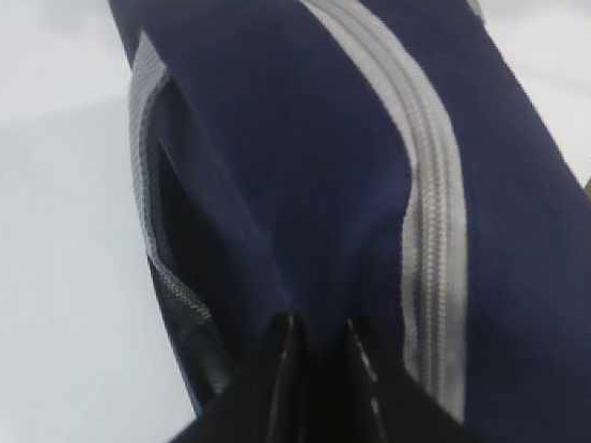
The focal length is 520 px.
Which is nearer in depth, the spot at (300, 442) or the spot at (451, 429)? The spot at (451, 429)
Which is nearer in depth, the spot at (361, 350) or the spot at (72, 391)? The spot at (361, 350)
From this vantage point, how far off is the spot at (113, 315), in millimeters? 363mm
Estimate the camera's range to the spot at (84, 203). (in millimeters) 389mm
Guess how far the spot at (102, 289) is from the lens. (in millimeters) 369mm
